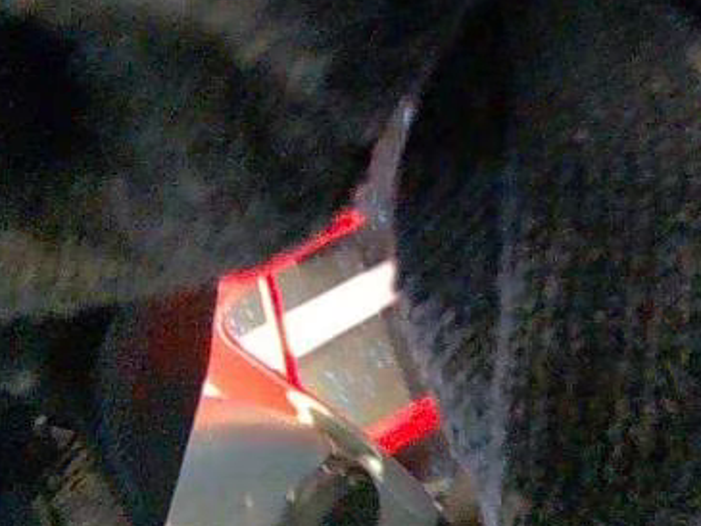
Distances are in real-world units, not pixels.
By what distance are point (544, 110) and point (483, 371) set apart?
1.8 cm

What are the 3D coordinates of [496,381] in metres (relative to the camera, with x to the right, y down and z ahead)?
(0.010, 0.008, 0.052)

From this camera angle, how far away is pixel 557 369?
0.050m

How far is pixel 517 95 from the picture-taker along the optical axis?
1.84 inches

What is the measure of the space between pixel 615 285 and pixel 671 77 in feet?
0.044

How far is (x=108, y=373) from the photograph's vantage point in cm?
6.9

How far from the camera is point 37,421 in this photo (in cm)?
6.5

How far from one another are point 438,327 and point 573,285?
0.011 metres

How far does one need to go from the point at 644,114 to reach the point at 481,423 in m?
0.023

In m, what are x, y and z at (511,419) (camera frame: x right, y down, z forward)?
(0.011, 0.010, 0.051)

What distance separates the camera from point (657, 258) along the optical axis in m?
0.047

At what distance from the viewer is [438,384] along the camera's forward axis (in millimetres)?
56

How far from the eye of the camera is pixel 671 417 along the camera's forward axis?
5.1cm

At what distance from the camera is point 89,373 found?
0.067 m

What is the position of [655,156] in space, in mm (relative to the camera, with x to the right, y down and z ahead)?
(19, -6, 45)

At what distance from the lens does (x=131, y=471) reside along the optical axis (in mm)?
72

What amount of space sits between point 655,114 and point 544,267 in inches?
0.46
